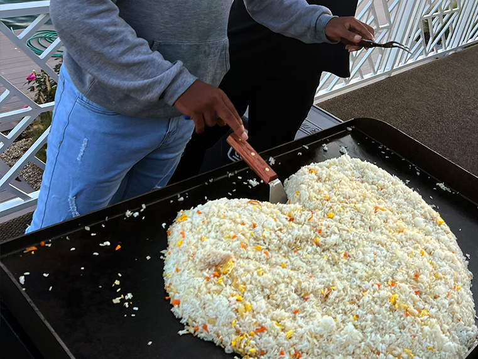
Prompt: I need the actual distance from the ripped jeans located at (103, 156) to the hoodie pocket located at (198, 57), not the on-screen one.
Response: approximately 33 cm

Prompt: Any idea how wide the ripped jeans located at (103, 156) is?
Response: approximately 39 cm

Prompt: Guess how far the ripped jeans located at (103, 156) is from the lens.
Response: approximately 136 cm

